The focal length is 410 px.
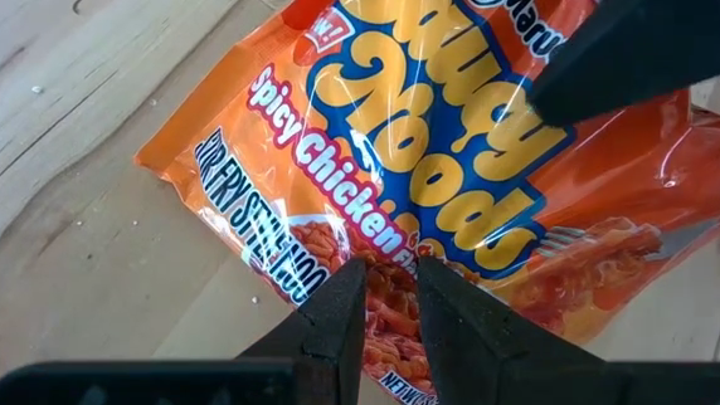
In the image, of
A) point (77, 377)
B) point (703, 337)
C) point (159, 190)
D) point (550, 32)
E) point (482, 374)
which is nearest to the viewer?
point (77, 377)

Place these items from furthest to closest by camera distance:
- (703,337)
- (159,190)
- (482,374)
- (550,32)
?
(703,337) > (159,190) > (550,32) > (482,374)

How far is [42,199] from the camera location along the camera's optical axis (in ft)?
0.361

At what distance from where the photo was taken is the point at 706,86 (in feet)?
0.561

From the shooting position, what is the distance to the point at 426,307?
0.091 m

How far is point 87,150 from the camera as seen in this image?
0.378ft

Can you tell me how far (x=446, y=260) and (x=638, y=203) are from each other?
48mm

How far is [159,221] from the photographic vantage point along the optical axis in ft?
0.378

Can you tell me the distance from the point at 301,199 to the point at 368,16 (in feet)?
0.159

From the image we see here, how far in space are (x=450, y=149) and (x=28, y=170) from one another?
0.115 meters

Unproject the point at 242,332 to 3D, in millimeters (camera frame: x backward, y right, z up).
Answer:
(-114, -33, -37)

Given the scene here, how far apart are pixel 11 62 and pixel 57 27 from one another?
1.6cm

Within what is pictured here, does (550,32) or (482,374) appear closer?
(482,374)

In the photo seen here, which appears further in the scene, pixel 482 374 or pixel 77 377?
pixel 482 374

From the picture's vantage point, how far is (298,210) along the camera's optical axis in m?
0.106

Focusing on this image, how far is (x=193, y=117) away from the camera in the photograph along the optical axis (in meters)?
0.116

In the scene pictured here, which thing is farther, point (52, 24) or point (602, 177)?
point (52, 24)

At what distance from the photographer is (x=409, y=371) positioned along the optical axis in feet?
0.346

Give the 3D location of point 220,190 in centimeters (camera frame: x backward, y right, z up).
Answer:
(-11.0, -3.8, 0.3)

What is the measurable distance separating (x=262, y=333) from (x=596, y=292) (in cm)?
9.0

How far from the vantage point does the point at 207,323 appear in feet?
0.369

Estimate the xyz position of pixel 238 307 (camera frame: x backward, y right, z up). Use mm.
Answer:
(-115, -35, -30)

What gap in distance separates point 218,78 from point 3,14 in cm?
6.8
